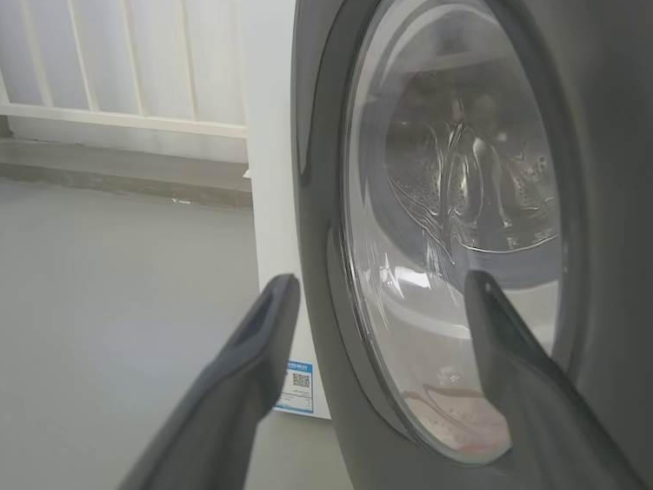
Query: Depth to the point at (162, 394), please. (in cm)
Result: The camera is 80.5 cm from the point at (162, 394).
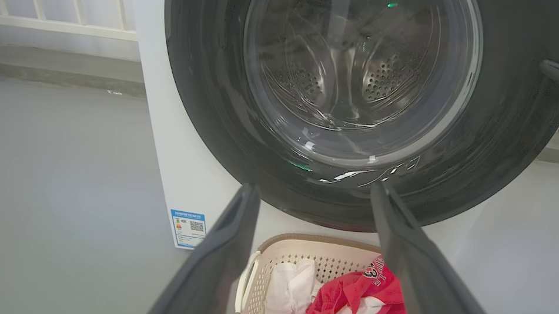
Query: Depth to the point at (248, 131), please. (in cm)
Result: The camera is 49.8 cm from the point at (248, 131).
